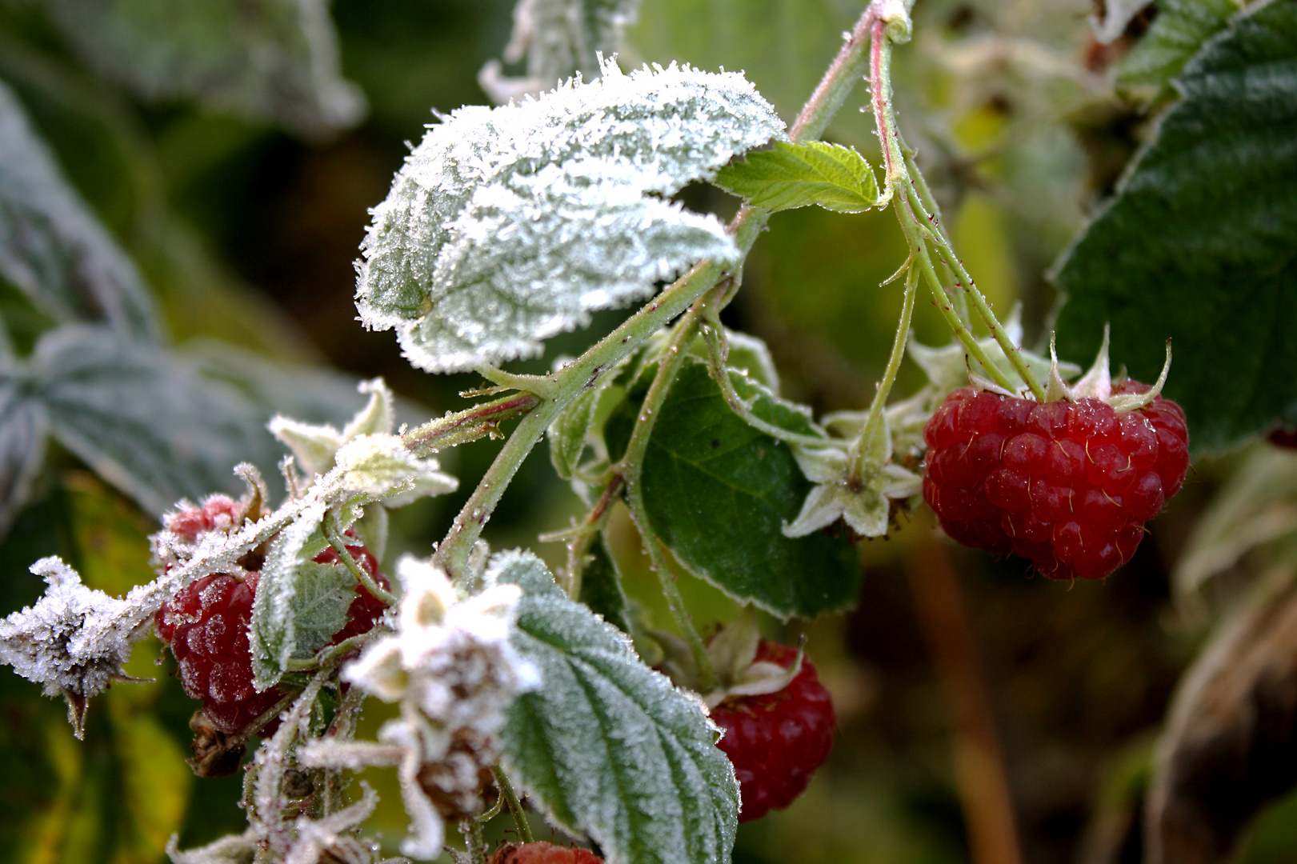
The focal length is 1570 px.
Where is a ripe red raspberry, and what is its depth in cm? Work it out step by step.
Pixel: (1054, 475)
Edges: (923, 475), (1183, 478)
Span in pixels = √((1183 − 923)² + (478 − 475)²) = 260 px
Actual span ≈ 2.0 cm
Distance = focal length × actual span ÷ span in pixels = 1570 × 2.0 ÷ 260 = 12.1 cm
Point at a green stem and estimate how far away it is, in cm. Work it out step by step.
Pixel: (636, 492)
Edges: (680, 321), (703, 692)
Span in pixels = √((703 − 680)² + (692 − 321)²) = 372 px
Actual span ≈ 3.0 cm
Distance = focal length × actual span ÷ span in pixels = 1570 × 3.0 ÷ 372 = 12.7 cm
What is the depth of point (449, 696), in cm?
9.4
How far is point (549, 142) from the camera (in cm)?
10.7
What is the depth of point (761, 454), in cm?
13.0
